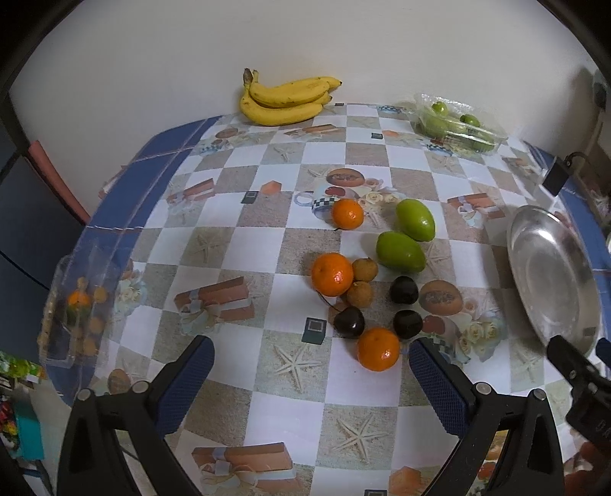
Question: Estimate the smaller orange near (346, 212)'s real width, not how big it looks in the image. Give it in cm.
Answer: roughly 3.6 cm

Question: Work out how far the dark fruit near (404, 290) is from the smaller orange near (346, 212). Give it in cm.
Answer: Looks like 10.1 cm.

Question: Which has the lower depth value, the smaller orange near (346, 212) or the dark fruit near (404, 290)?
Answer: The dark fruit is closest.

